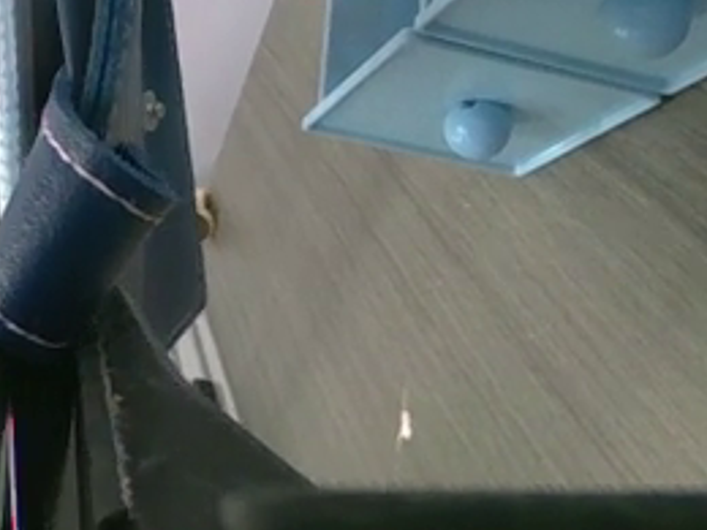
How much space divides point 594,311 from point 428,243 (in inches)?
4.25

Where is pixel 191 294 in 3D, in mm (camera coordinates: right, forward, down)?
(-21, 147, 4)

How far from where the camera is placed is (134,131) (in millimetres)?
121

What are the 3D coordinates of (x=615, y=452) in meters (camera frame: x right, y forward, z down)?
(0.065, 0.341, 0.048)

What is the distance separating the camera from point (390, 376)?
46.6cm

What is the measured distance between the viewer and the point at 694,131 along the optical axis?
337mm

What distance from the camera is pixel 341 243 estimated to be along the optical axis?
533mm

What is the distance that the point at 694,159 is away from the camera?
33.4 cm

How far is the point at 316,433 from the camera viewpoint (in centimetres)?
51.7

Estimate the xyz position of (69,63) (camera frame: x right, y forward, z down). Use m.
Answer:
(-0.029, 0.117, -0.021)

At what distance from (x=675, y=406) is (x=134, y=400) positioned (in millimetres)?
247

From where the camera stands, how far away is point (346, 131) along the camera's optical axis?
0.378 m

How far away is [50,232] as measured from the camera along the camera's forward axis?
109 mm

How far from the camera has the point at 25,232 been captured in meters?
0.110
